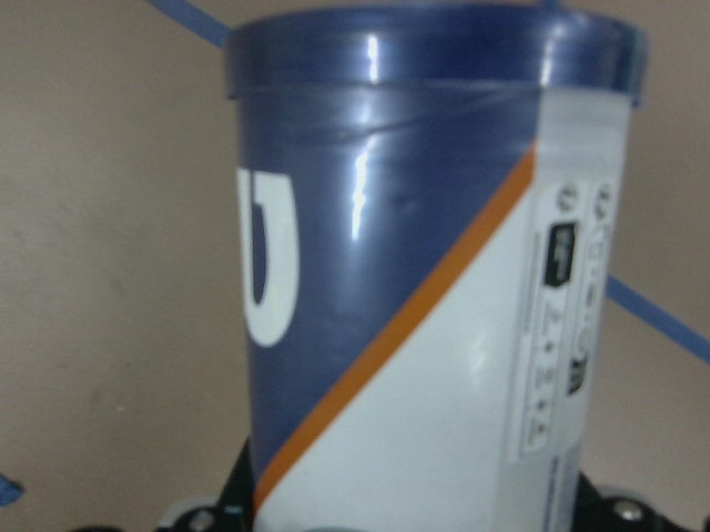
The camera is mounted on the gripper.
Q1. When you look at this photo, can you tell me which of the two, the point at [381, 31] or the point at [604, 435], is positioned farther away from the camera that took it?
A1. the point at [604, 435]

Q2. What's the as-the-crow-flies distance from the point at [381, 31] to the point at [212, 100]?
A2. 6.9 in

Q3. Which sits further from the lens, the point at [165, 425] or the point at [313, 147]?
A3. the point at [165, 425]

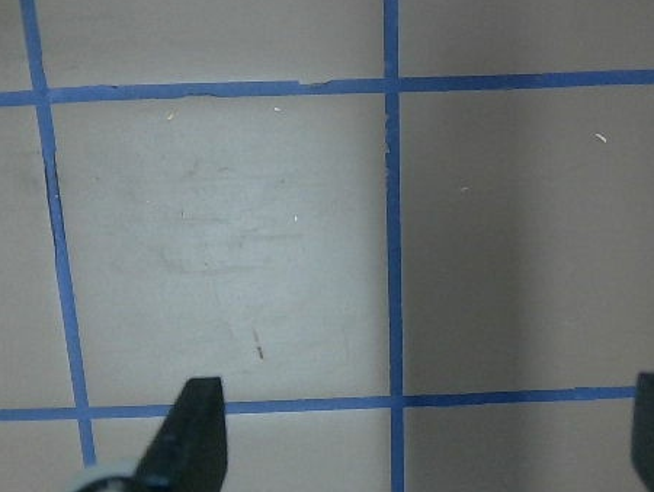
Q4. What's the as-the-crow-flies distance from the point at [202, 344] to the point at [294, 307]?
A4. 3.0 in

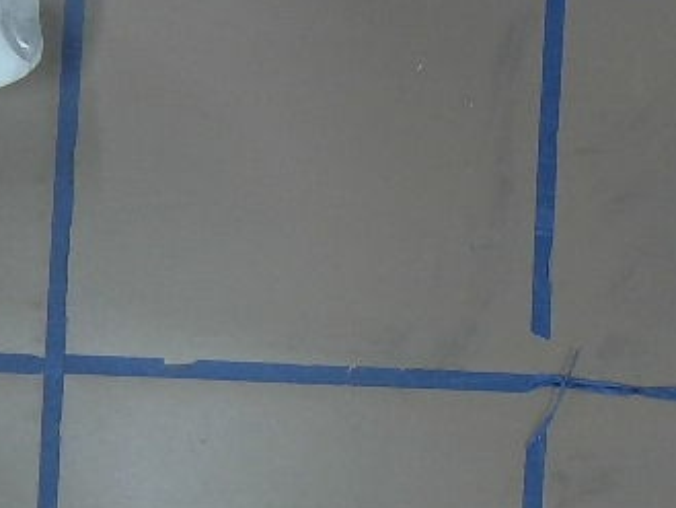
Q5. What's the as-the-crow-flies distance from the point at [114, 482] to the point at [321, 434]?
A5. 4.2 in

